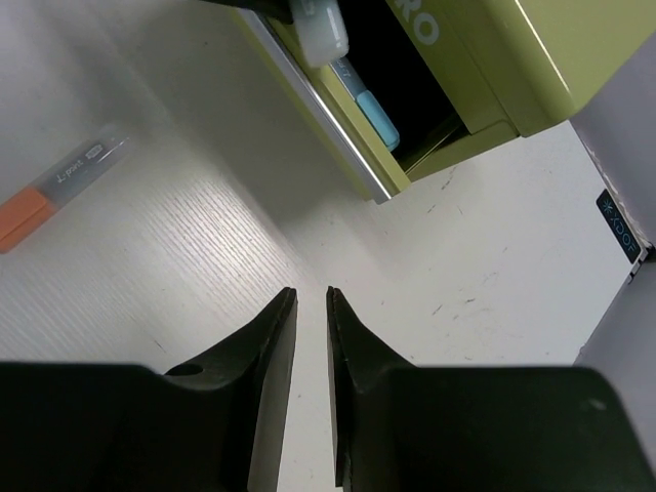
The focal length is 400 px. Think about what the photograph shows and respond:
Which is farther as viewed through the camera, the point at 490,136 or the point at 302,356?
the point at 302,356

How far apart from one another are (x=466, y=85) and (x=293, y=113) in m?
0.176

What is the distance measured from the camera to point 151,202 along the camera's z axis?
0.311 metres

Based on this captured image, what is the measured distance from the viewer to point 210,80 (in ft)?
1.113

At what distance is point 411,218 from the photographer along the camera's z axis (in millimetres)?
408

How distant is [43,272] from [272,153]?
197mm

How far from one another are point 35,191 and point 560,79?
1.080 feet

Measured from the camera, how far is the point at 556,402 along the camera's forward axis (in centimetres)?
3.2

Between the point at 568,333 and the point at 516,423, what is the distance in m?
0.540

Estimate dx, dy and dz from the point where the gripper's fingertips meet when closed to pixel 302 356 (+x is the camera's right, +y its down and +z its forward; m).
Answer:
(-0.016, 0.074, 0.198)

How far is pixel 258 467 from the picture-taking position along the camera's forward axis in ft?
0.243

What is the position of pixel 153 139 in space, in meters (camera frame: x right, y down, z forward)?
(-0.139, -0.089, 0.316)

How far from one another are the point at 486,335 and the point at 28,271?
1.369 feet

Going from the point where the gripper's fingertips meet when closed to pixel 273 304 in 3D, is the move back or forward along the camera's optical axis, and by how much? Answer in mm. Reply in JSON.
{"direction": "back", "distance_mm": 28}

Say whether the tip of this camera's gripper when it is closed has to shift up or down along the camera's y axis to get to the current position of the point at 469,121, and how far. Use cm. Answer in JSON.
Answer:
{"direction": "up", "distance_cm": 9.9}

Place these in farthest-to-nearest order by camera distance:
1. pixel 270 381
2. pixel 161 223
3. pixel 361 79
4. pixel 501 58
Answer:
pixel 161 223
pixel 361 79
pixel 501 58
pixel 270 381

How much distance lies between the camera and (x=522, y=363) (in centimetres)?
44.9

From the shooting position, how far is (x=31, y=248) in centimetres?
27.7

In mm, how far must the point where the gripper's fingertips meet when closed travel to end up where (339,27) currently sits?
138

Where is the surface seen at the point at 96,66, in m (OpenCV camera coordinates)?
(-0.178, -0.143, 0.305)

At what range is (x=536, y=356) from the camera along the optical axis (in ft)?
1.509

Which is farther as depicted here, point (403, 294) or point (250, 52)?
point (403, 294)

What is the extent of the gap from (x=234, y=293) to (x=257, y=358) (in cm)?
25.5

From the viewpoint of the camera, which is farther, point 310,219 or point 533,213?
point 533,213

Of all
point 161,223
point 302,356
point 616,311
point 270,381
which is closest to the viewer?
point 270,381

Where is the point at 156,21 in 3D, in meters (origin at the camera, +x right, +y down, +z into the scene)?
(-0.141, -0.190, 0.326)

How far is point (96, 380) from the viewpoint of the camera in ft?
0.108
